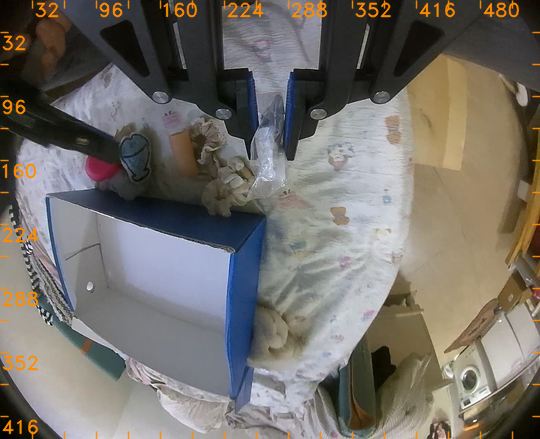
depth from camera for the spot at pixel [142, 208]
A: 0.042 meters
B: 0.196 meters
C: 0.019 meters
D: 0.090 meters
B
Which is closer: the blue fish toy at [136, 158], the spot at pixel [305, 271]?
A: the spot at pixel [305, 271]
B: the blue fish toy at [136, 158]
B
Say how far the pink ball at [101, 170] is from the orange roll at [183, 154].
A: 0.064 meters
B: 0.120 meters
B
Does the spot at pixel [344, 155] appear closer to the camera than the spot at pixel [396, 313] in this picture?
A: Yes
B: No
A
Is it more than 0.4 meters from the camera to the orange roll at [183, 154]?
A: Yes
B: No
B
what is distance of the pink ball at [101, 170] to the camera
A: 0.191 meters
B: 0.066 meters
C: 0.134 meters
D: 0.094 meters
A
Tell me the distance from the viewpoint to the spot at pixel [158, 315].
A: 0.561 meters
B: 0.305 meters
B
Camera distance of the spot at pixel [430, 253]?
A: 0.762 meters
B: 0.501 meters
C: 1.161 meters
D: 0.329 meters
A
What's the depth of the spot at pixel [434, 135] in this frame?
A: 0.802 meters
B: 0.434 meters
B
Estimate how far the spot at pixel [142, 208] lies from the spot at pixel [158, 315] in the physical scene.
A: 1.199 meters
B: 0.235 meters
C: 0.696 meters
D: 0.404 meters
B
